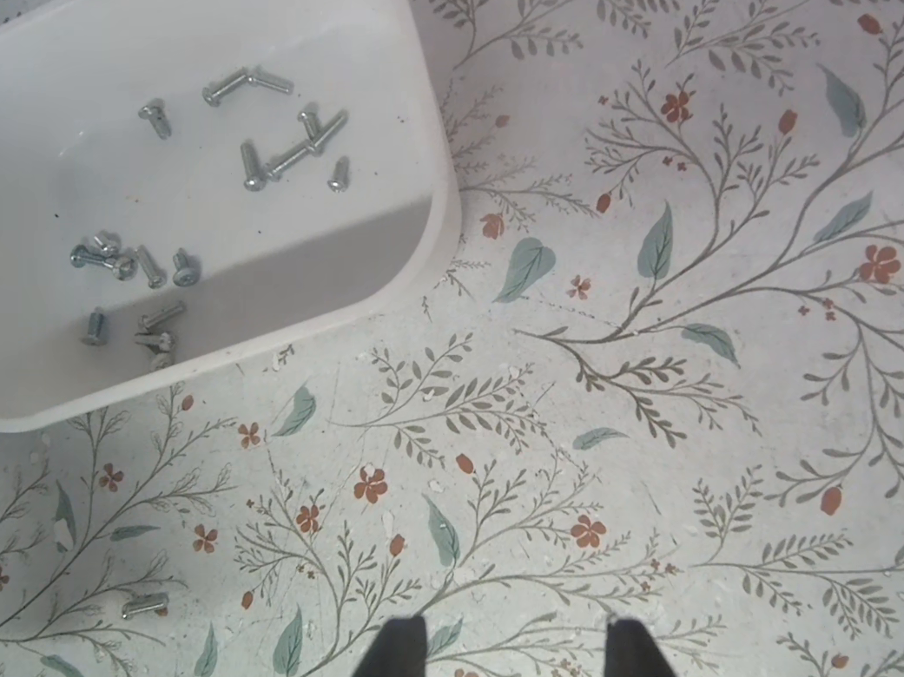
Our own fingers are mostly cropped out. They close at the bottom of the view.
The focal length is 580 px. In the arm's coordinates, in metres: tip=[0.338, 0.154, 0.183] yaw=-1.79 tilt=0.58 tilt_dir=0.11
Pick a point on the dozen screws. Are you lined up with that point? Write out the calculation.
Dozen screws: pixel (254, 177)
Spot straight below the gripper: (593, 475)
Gap right in the image: about -0.166 m
Gap up in the image: about 0.132 m
Image right, in the arm's axes = (cos(yaw), sin(yaw)) = (cos(-1.79), sin(-1.79)) = (-0.217, -0.976)
Image up, in the arm's axes = (-sin(yaw), cos(yaw)) = (0.976, -0.217)
Move = gap right * image right + gap up * image up = -0.166 * (-0.217, -0.976) + 0.132 * (0.976, -0.217) = (0.165, 0.133) m
Target = tip + move = (0.338, 0.154) + (0.165, 0.133) = (0.503, 0.287) m
Length of the move = sqrt(0.165^2 + 0.133^2) = 0.212 m
Lined up (within 0.02 m)? 0.212 >= 0.02, so no
